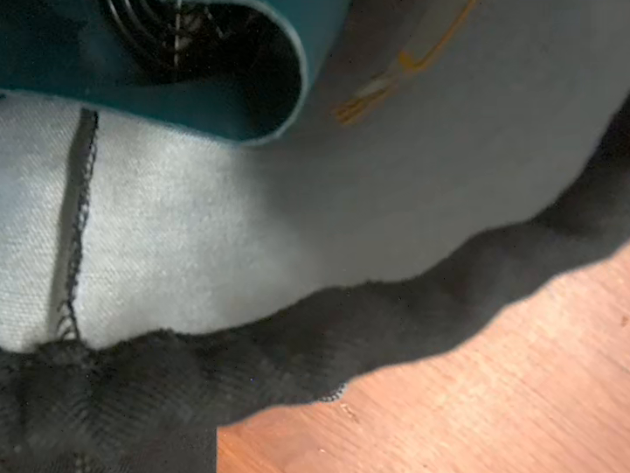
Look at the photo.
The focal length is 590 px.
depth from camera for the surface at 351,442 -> 9.2 inches
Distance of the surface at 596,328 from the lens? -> 9.7 inches
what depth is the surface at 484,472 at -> 9.4 inches
